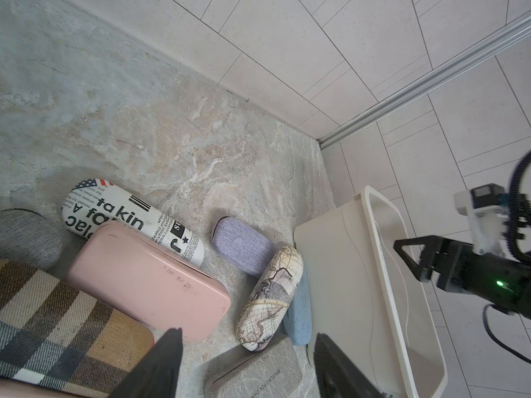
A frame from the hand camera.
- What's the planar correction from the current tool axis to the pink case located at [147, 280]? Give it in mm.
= left 102 and down 70
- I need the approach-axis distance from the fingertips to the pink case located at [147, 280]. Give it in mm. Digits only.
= 104
